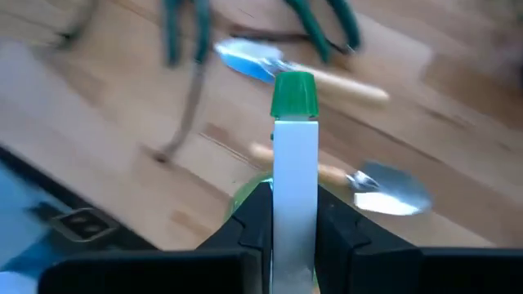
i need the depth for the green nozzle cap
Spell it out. Nine centimetres.
